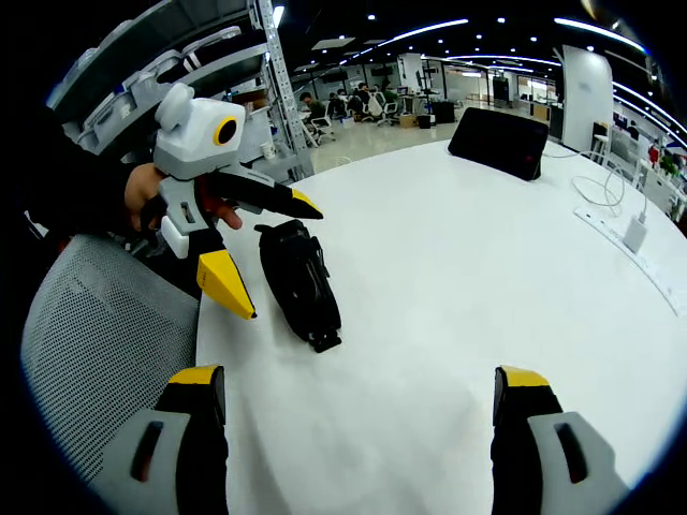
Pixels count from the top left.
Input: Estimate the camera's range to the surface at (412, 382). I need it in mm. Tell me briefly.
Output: The range from the camera to the surface at (412, 382) is 149 millimetres.
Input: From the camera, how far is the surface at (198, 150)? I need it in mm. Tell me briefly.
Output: The surface at (198, 150) lies at roughly 131 millimetres from the camera.
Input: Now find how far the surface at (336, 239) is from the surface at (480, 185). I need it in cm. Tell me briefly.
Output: The 3D distance between the surface at (480, 185) and the surface at (336, 239) comes to 27.2 centimetres.
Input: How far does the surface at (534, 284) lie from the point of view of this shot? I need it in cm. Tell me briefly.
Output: From the lens, the surface at (534, 284) is about 17.9 centimetres away.
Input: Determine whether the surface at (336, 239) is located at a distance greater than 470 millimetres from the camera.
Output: No
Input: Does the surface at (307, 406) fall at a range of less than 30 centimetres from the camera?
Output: Yes
